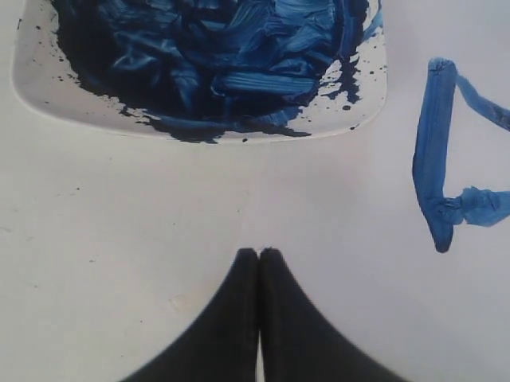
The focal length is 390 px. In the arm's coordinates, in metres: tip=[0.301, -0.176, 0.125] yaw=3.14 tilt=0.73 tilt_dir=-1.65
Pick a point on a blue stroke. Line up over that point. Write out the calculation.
Blue stroke: pixel (479, 207)
Going straight down, the gripper lands at: (243, 300)
Offset right in the image: about 0.152 m
Offset up in the image: about 0.059 m
Image right, in the arm's axes = (cos(yaw), sin(yaw)) = (cos(3.14), sin(3.14)) = (-1.000, 0.002)
Image up, in the arm's axes = (-sin(yaw), cos(yaw)) = (-0.002, -1.000)
Move = offset right * image right + offset up * image up = 0.152 * (-1.000, 0.002) + 0.059 * (-0.002, -1.000) = (-0.152, -0.059) m
New position = tip + move = (0.301, -0.176) + (-0.152, -0.059) = (0.149, -0.235) m
Length of the move = sqrt((-0.152)^2 + (-0.059)^2) = 0.163 m
Already lined up (within 0.02 m)? 0.163 >= 0.02, so no
